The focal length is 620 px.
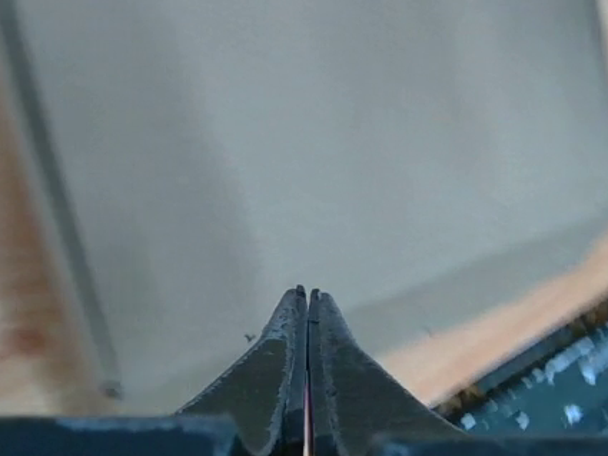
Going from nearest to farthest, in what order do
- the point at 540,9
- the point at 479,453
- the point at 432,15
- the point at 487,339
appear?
the point at 479,453, the point at 432,15, the point at 540,9, the point at 487,339

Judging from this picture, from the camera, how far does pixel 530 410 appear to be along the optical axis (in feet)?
1.19

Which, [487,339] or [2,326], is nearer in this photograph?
[2,326]

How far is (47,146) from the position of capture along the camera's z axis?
0.621 feet

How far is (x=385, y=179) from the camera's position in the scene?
23.9 centimetres

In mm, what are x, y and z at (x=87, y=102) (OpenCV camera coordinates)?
(-67, -39, 194)

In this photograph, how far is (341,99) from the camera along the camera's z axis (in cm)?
23.1

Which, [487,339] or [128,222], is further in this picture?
[487,339]

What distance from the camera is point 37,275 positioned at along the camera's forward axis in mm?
234

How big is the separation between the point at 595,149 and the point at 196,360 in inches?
8.42

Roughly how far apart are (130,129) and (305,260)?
7.5 cm

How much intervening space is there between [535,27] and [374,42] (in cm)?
8.7

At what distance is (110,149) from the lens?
0.20 metres

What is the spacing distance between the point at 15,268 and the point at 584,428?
0.34 meters

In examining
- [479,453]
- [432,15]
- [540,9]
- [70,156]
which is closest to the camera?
[479,453]

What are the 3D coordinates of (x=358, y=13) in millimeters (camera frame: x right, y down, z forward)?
(21, -82, 235)

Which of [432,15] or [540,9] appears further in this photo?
[540,9]

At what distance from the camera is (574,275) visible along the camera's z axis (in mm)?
377

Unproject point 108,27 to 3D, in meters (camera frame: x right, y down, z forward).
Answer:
(-0.062, -0.064, 0.197)

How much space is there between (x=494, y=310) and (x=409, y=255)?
0.408 feet

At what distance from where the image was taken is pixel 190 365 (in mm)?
203

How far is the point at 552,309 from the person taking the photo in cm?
36.9

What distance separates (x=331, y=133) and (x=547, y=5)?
0.13 metres
